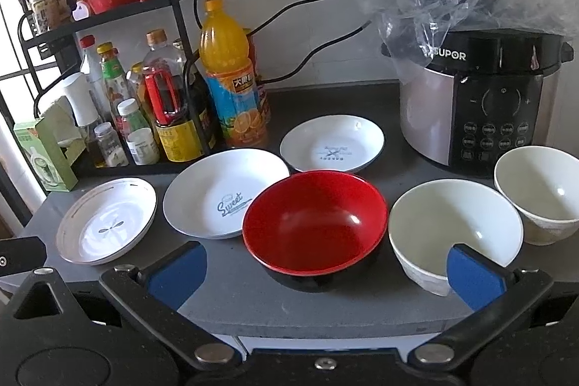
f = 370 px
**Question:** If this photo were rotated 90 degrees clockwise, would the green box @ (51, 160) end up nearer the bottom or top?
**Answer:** top

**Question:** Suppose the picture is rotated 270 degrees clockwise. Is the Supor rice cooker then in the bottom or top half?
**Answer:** top

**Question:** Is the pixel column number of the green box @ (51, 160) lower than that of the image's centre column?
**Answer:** yes

